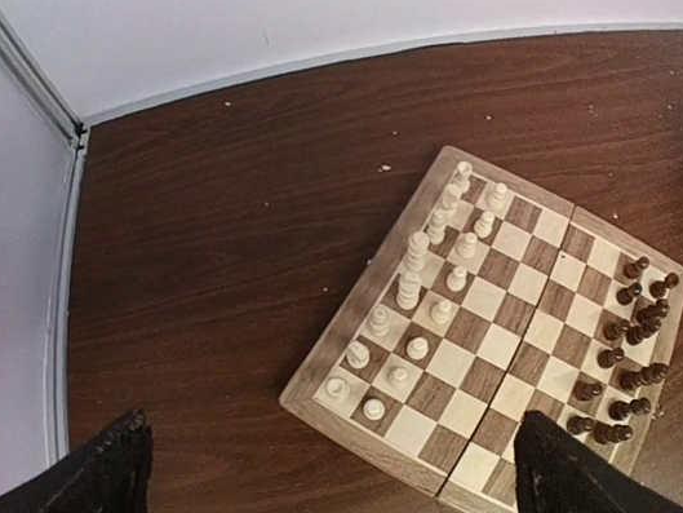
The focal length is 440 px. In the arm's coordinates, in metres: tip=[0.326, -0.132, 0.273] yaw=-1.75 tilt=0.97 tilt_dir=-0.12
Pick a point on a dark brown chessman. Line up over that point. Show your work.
Dark brown chessman: pixel (633, 270)
Spot straight below the gripper: (360, 450)
Gap right in the picture: about 0.251 m
Gap up in the picture: about 0.128 m
Picture right, in the arm's axes = (cos(yaw), sin(yaw)) = (cos(-1.75), sin(-1.75)) = (-0.178, -0.984)
Picture up, in the arm's axes = (-sin(yaw), cos(yaw)) = (0.984, -0.178)
Move = gap right * picture right + gap up * picture up = 0.251 * (-0.178, -0.984) + 0.128 * (0.984, -0.178) = (0.081, -0.270) m
Goal = tip + move = (0.326, -0.132) + (0.081, -0.270) = (0.407, -0.402) m
Distance to move = sqrt(0.081^2 + (-0.270)^2) = 0.282 m
Lined up already (within 0.02 m)? 0.282 >= 0.02, so no
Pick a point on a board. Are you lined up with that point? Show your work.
Board: pixel (520, 339)
Spot straight below the gripper: (360, 450)
Gap right in the picture: about 0.132 m
Gap up in the picture: about 0.081 m
Picture right, in the arm's axes = (cos(yaw), sin(yaw)) = (cos(-1.75), sin(-1.75)) = (-0.178, -0.984)
Picture up, in the arm's axes = (-sin(yaw), cos(yaw)) = (0.984, -0.178)
Move = gap right * picture right + gap up * picture up = 0.132 * (-0.178, -0.984) + 0.081 * (0.984, -0.178) = (0.056, -0.144) m
Goal = tip + move = (0.326, -0.132) + (0.056, -0.144) = (0.382, -0.276) m
Distance to move = sqrt(0.056^2 + (-0.144)^2) = 0.155 m
Lined up (within 0.02 m)? 0.155 >= 0.02, so no
